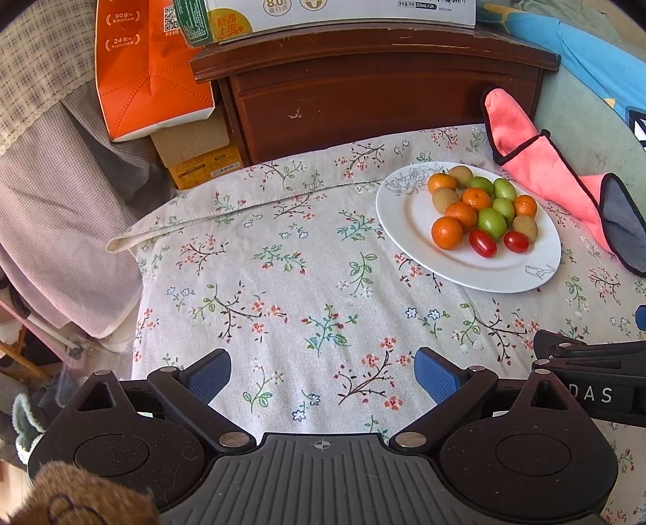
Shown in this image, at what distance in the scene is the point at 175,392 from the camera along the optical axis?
0.08 m

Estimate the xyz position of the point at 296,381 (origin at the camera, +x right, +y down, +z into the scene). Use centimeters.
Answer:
(-1.9, 7.3, 20.7)

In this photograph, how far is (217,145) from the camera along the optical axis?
426 millimetres

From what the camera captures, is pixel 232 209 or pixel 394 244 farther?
pixel 232 209

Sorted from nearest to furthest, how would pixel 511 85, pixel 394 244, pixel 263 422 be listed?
pixel 263 422, pixel 394 244, pixel 511 85

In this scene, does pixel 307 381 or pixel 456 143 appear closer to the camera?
pixel 307 381

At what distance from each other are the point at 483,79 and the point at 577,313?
31.0 cm

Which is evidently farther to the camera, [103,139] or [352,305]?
[103,139]

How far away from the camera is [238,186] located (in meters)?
0.32

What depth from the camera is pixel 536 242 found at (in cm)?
25.2

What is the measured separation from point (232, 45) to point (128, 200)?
12.07 inches

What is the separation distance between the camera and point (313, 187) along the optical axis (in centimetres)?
33.2

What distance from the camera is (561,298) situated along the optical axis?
22.0 cm

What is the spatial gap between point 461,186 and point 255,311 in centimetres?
25.5

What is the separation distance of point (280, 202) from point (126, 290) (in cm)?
36.0

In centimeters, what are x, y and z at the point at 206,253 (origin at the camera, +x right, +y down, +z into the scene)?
(-12.1, -2.7, 29.3)

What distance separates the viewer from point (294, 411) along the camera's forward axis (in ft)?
0.64

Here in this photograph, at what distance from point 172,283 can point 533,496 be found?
1.005ft

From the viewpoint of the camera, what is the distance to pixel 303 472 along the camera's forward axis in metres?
0.05

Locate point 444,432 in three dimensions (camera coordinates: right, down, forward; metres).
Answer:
(0.028, 0.036, 0.060)

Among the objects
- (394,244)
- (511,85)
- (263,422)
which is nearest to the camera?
(263,422)

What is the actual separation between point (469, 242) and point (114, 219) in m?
0.48

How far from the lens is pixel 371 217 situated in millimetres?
298
